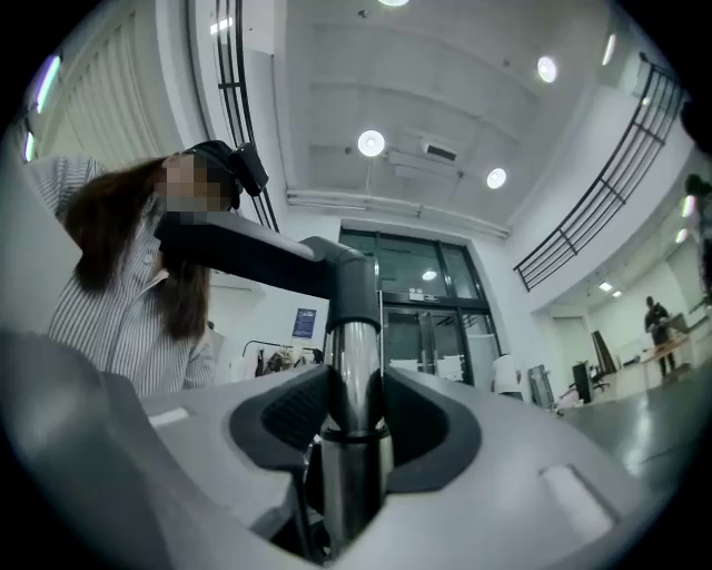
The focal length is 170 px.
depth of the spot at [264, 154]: 2.46m.
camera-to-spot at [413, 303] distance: 3.18m.
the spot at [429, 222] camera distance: 4.29m.
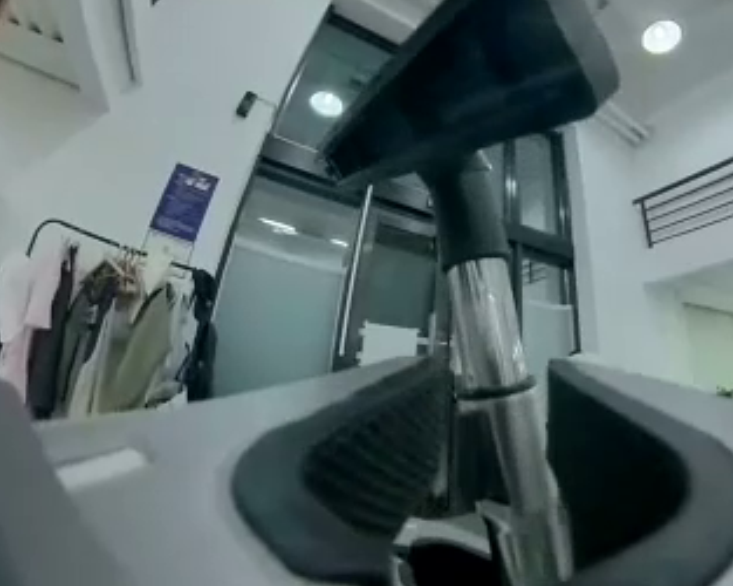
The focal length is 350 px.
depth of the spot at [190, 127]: 2.46m.
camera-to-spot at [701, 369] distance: 4.10m.
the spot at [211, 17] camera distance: 2.58m.
